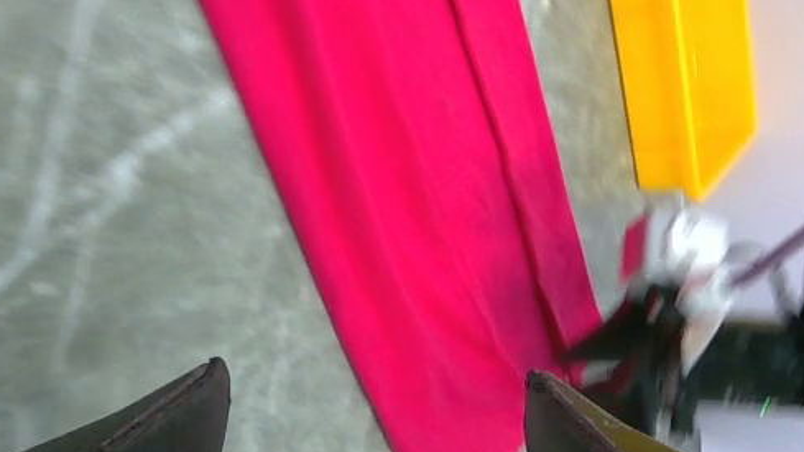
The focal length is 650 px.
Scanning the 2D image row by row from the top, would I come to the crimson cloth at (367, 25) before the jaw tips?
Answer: yes
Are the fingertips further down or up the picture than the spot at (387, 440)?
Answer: up
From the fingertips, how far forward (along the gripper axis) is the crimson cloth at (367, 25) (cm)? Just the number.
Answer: 25.5
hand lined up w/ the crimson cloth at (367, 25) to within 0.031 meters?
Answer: no
